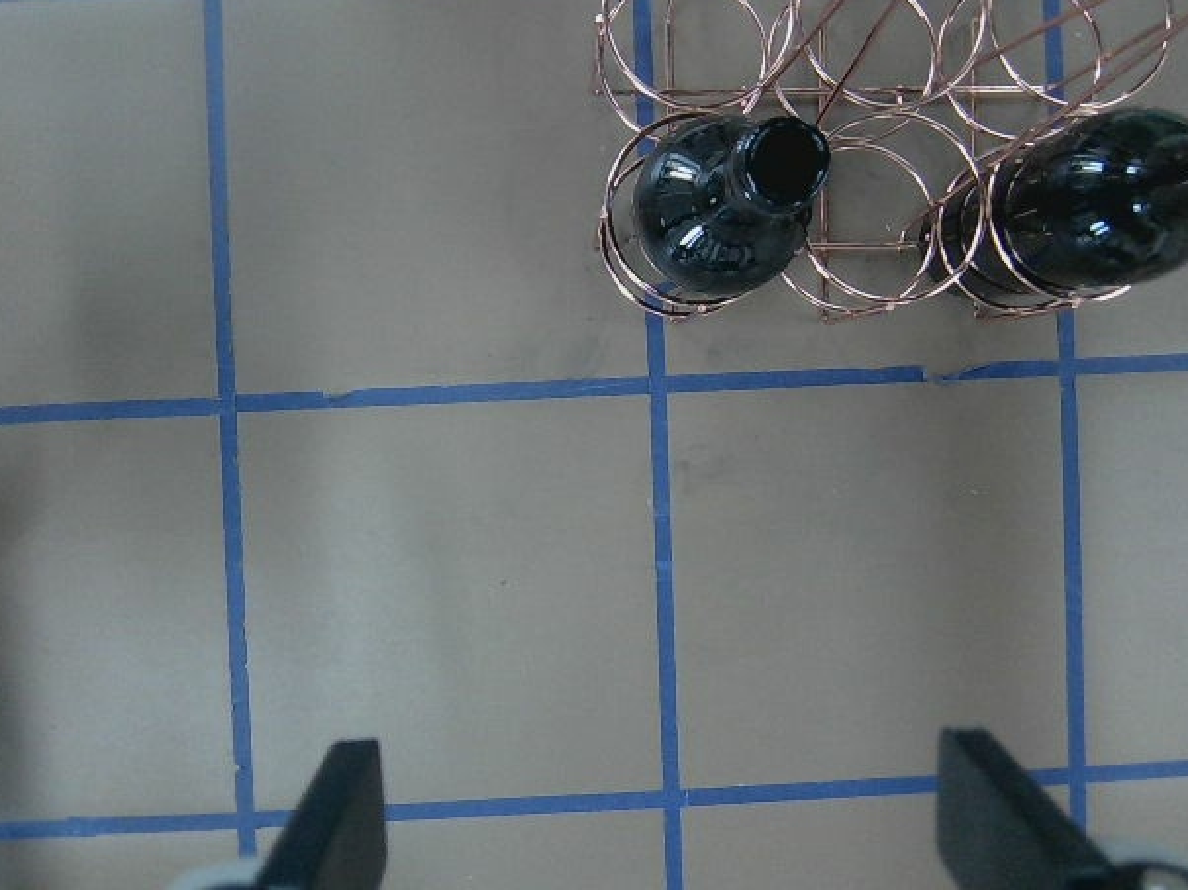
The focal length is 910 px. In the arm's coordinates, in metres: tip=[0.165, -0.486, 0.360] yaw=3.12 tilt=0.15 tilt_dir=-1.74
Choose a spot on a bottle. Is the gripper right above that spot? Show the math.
Bottle: at (720, 218)
Going straight down, the gripper lands at: (596, 546)
Gap right in the picture ≈ 0.044 m
Gap up in the picture ≈ 0.139 m
Picture right, in the arm's axes = (cos(yaw), sin(yaw)) = (cos(3.12), sin(3.12)) = (-1.000, 0.022)
Picture up, in the arm's axes = (-sin(yaw), cos(yaw)) = (-0.022, -1.000)
Move = gap right * picture right + gap up * picture up = 0.044 * (-1.000, 0.022) + 0.139 * (-0.022, -1.000) = (-0.047, -0.138) m
Goal = tip + move = (0.165, -0.486) + (-0.047, -0.138) = (0.118, -0.624) m
Distance to move = sqrt((-0.047)^2 + (-0.138)^2) = 0.146 m
Lined up (within 0.02 m)? 0.146 >= 0.02, so no
